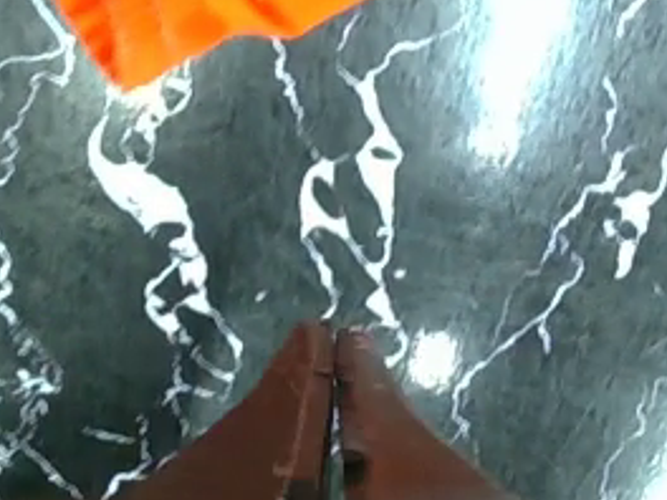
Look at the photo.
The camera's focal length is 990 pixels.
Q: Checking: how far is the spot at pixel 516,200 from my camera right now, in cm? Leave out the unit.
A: 25.2
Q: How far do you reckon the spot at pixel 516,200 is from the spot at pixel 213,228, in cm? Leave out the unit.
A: 8.0
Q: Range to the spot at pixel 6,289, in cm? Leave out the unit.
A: 28.1
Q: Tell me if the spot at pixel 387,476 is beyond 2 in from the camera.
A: yep
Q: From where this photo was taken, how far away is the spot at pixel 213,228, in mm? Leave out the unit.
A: 263
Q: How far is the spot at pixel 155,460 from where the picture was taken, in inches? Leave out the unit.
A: 12.6
